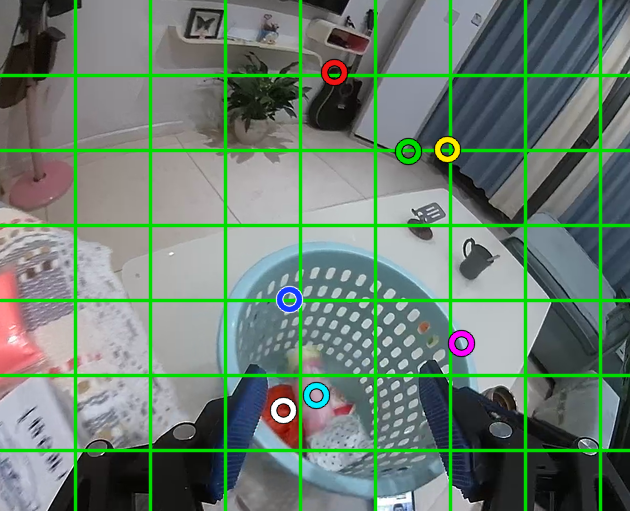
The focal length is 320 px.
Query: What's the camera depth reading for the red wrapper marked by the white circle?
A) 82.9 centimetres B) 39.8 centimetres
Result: B
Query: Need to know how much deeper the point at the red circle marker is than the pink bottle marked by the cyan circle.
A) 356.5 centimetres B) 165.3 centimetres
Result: B
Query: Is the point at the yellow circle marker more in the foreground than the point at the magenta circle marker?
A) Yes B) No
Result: B
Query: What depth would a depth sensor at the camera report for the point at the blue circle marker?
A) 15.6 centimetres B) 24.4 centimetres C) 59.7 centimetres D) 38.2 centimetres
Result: D
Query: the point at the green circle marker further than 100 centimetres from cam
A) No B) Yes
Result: B
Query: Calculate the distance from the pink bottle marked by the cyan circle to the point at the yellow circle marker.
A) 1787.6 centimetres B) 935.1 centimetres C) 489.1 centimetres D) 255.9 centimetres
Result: D
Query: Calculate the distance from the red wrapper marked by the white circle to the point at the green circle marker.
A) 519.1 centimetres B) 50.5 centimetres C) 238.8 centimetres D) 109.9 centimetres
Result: C
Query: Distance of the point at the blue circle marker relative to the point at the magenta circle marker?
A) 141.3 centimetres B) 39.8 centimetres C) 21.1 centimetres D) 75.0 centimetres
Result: C
